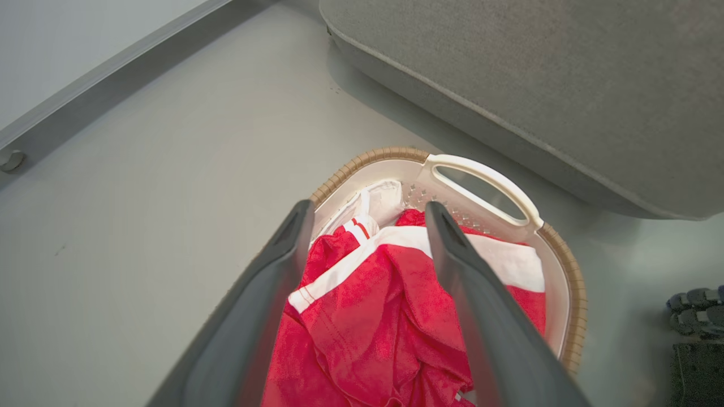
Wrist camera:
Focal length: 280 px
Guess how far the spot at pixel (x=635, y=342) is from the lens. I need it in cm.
about 30.3 centimetres
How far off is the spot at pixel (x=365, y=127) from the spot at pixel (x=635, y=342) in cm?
about 44.0 centimetres
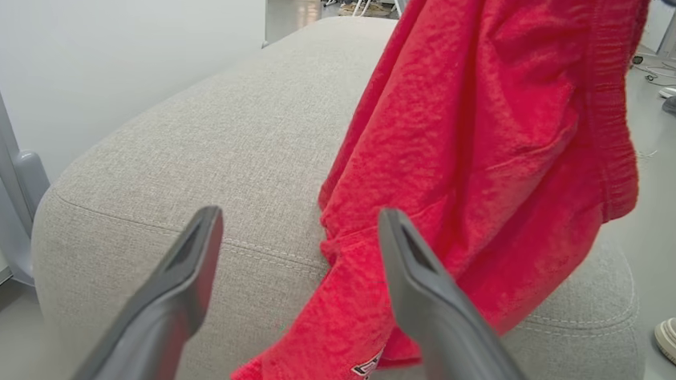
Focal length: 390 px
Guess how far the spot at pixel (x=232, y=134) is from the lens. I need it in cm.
about 40.0 centimetres
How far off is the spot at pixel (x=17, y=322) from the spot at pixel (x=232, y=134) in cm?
about 46.0 centimetres
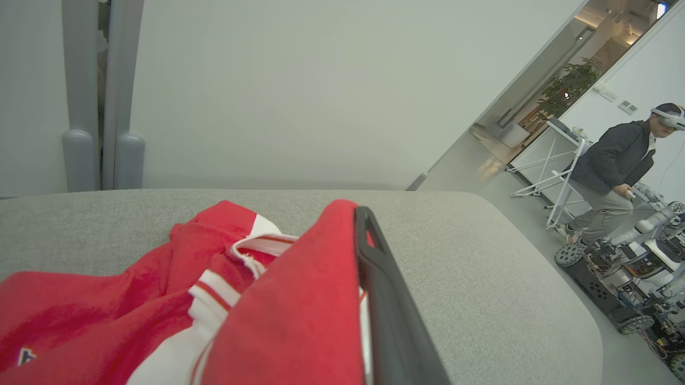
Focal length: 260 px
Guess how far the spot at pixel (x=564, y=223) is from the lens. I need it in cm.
about 208.1 centimetres
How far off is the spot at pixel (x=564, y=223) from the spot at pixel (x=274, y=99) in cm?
about 249.0 centimetres
